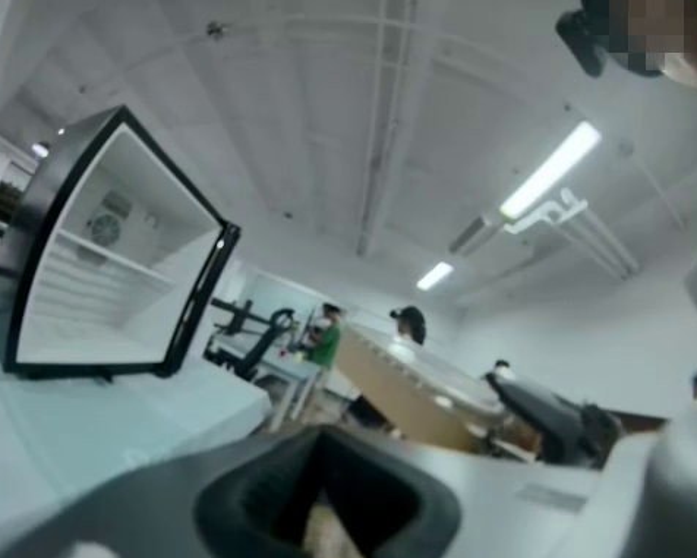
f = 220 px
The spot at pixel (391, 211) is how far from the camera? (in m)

3.57 m

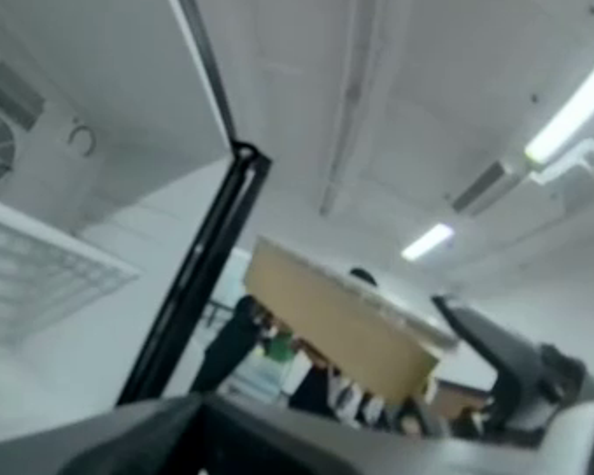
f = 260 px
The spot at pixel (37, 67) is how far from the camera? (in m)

0.17 m

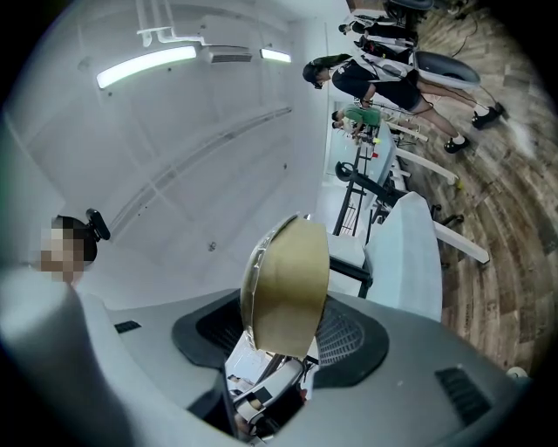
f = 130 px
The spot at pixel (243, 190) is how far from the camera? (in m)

3.01 m

